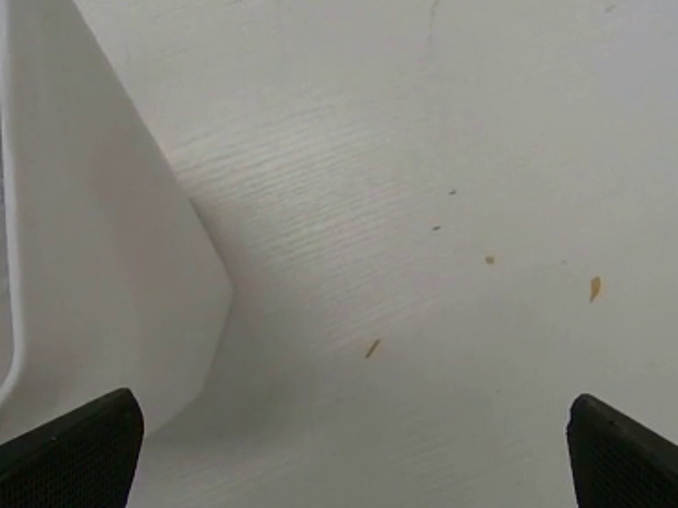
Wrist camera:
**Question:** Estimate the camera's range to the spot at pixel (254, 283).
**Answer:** around 16.1 inches

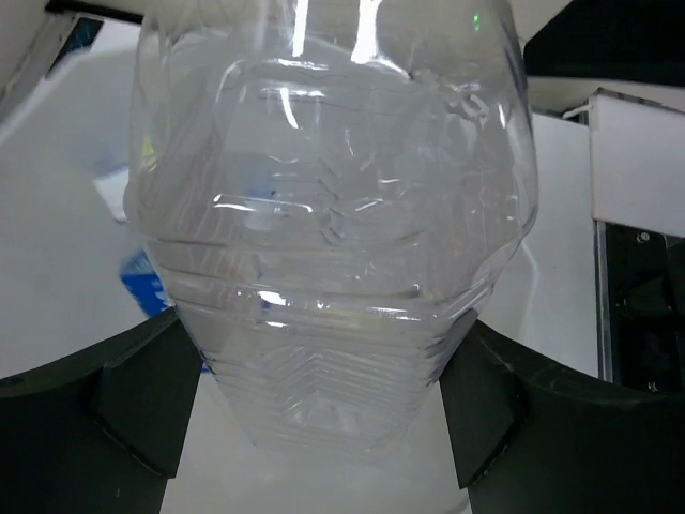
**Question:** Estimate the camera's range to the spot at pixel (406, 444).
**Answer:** around 15.9 inches

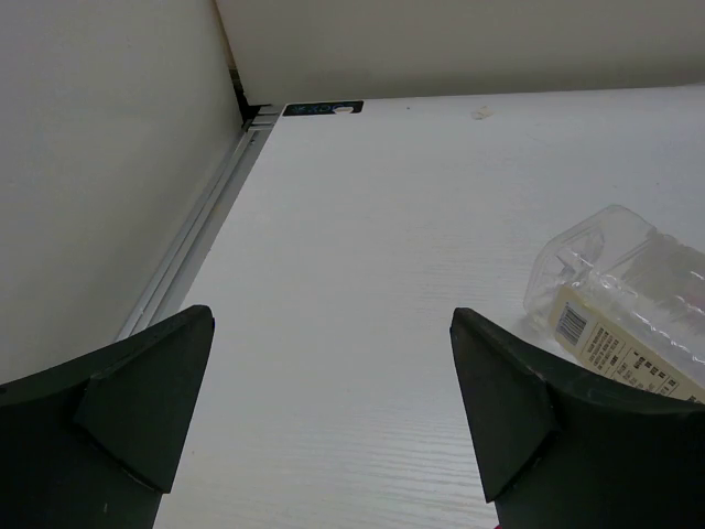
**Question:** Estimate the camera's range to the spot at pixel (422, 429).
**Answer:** around 10.9 inches

